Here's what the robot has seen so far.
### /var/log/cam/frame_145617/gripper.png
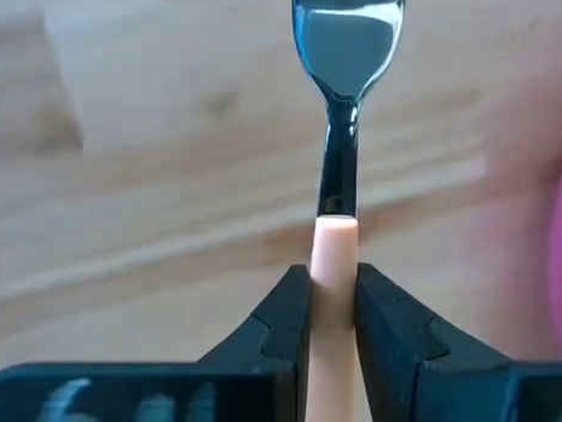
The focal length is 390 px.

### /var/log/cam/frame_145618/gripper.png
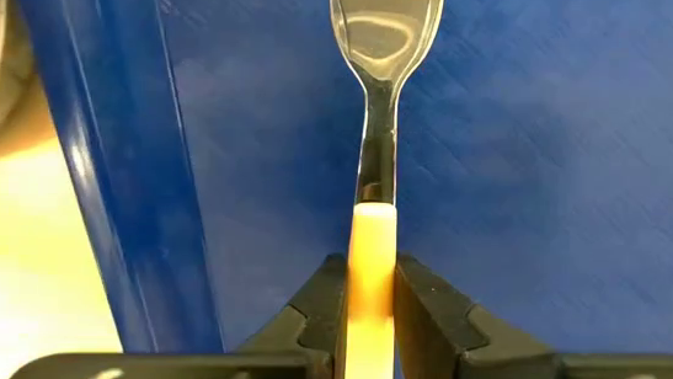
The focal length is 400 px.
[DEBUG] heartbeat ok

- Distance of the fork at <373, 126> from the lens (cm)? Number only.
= 9.3
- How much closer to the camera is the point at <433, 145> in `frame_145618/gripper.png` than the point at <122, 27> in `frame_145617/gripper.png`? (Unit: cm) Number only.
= 2.4
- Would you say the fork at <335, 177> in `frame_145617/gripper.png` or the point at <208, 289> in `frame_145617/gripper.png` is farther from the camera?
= point at <208, 289> in `frame_145617/gripper.png`
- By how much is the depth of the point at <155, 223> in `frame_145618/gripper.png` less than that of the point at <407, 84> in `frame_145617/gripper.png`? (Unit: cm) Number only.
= 4.6
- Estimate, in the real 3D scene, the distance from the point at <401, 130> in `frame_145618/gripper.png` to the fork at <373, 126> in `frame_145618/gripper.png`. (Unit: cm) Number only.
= 2.0
